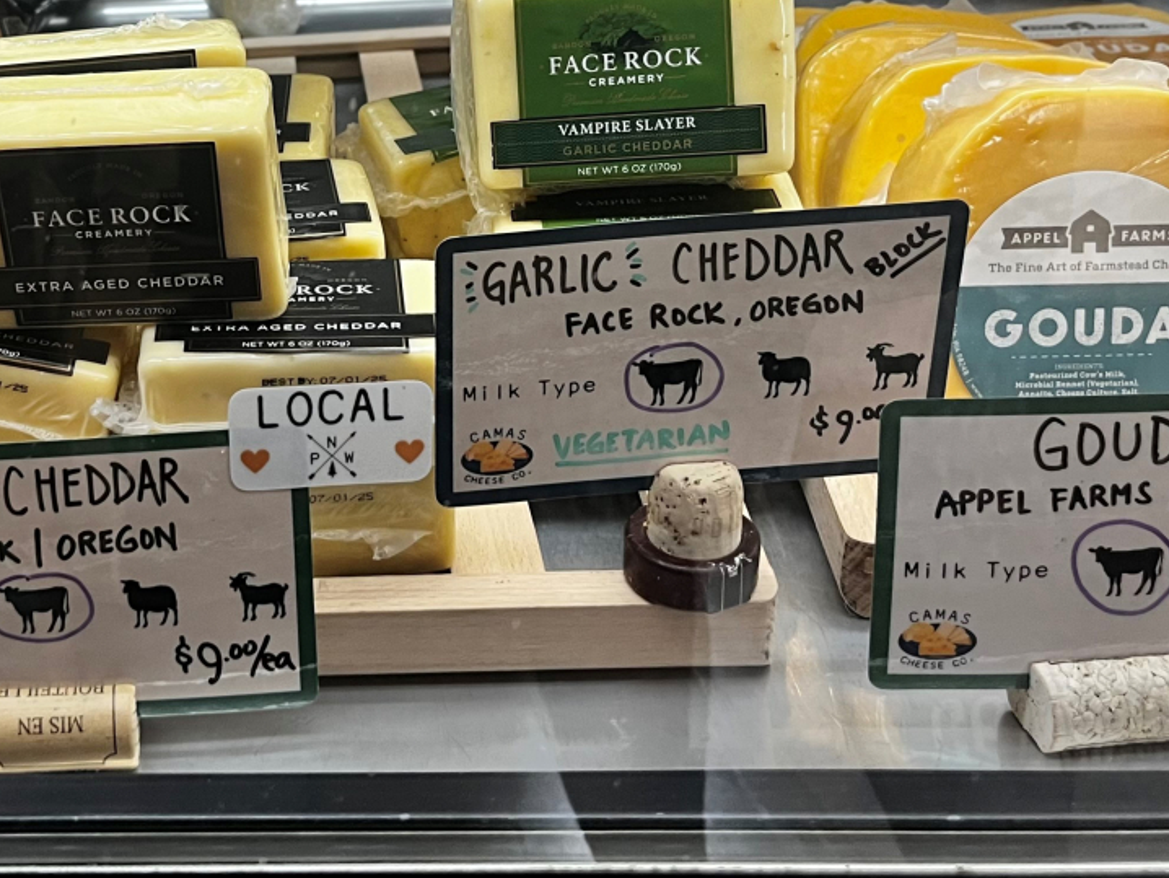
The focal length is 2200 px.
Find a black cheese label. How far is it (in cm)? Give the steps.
Position in the image: (111, 237)
Edge pixels: (0, 227), (258, 263)
Size in pixels = sqrt((258 - 0)^2 + (263 - 227)^2) = 260 px
Actual size ≈ 7.0 cm
Distance from the camera = focal length * actual size / size in pixels = 2200 * 7.0 / 260 = 59.2 cm
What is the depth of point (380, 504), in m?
0.611
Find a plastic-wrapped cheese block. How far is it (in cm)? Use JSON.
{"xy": [1088, 233], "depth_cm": 64.2}
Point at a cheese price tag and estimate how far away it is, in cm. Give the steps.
Position in the image: (686, 347)
Edge pixels: (442, 391), (954, 298)
Size in pixels = sqrt((954 - 442)^2 + (391 - 298)^2) = 520 px
Actual size ≈ 13.9 cm
Distance from the camera = focal length * actual size / size in pixels = 2200 * 13.9 / 520 = 58.8 cm
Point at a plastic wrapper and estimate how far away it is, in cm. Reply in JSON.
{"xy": [113, 197], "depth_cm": 59.0}
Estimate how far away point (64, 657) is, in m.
0.567
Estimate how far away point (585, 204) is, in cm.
65.8
